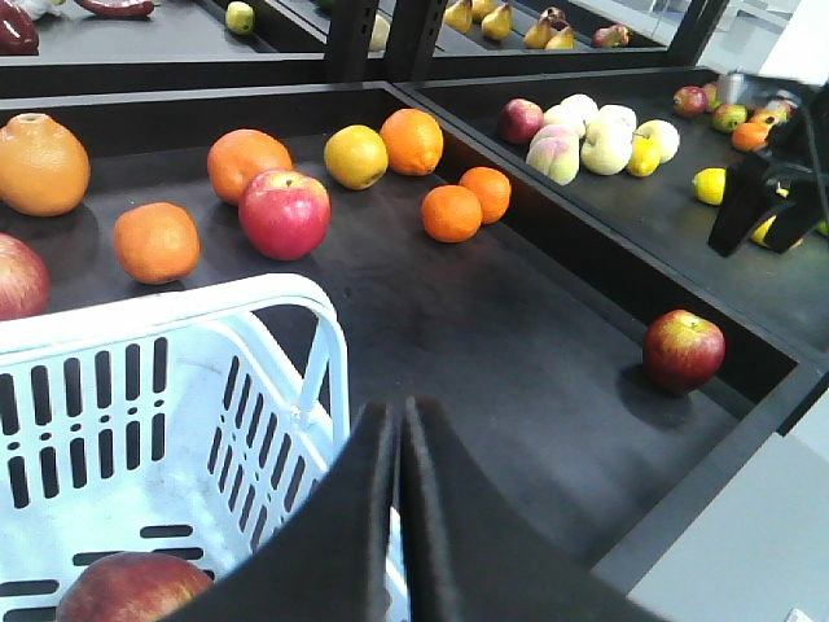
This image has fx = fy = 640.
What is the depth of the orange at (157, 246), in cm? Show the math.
Actual size ≈ 7.3 cm
Endpoints: (147, 203), (166, 281)
Size in the image = sqrt((166 - 147)^2 + (281 - 203)^2) = 80 px
Distance = focal length * actual size / size in the image = 640 * 7.3 / 80 = 58.4 cm
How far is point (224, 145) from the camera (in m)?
0.716
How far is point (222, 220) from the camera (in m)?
0.725
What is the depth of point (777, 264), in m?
0.992
